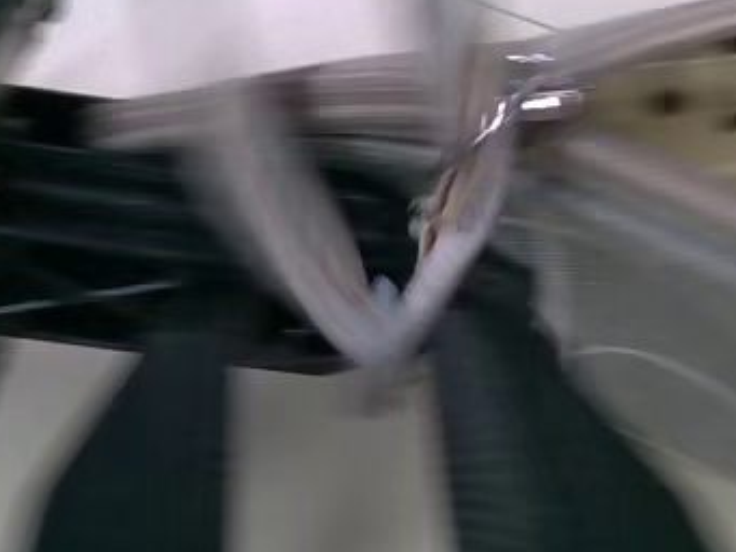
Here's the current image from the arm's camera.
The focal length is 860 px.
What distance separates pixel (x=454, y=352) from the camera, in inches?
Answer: 3.1 in.
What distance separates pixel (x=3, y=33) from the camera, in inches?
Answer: 4.0 in.
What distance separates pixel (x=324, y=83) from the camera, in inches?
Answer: 3.6 in.
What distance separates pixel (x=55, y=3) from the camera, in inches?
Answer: 5.2 in.
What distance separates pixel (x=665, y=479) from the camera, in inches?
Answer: 2.9 in.
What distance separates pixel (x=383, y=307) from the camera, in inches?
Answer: 3.4 in.
